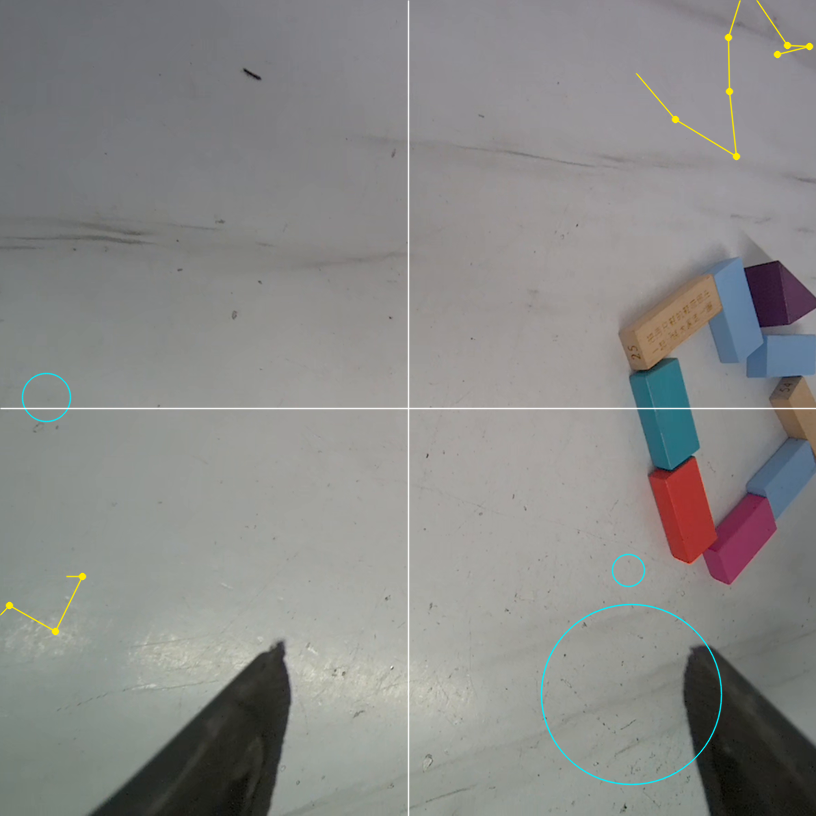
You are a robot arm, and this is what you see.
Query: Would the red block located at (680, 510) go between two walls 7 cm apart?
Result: Yes.
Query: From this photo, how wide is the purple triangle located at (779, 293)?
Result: 3.4 cm.
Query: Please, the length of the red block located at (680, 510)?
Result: 6.2 cm.
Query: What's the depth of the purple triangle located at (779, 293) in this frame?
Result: 30.8 cm.
